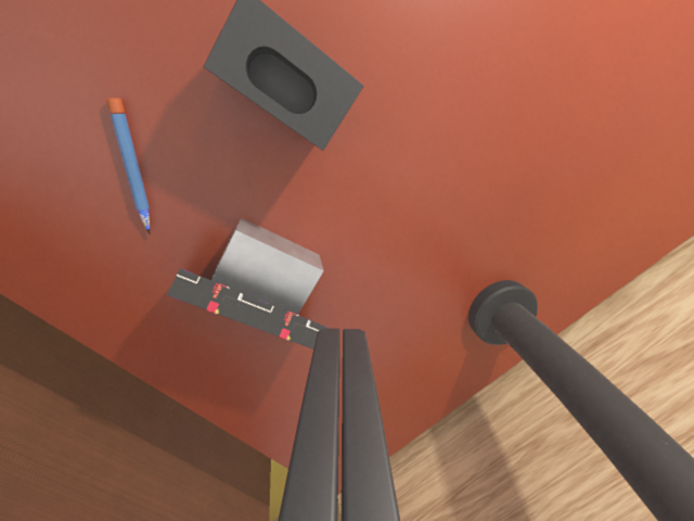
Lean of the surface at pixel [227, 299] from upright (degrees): 62°
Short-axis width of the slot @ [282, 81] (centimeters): 2.9 centimeters
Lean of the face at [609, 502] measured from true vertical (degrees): 0°
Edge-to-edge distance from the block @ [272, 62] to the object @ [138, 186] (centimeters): 8.5 centimeters
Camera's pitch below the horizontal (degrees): 65°
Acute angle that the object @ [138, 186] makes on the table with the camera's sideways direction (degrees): 89°
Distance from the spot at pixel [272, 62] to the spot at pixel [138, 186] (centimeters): 16.8 centimeters
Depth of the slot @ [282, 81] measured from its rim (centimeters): 3.2 centimeters
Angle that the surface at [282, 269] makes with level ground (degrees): 0°
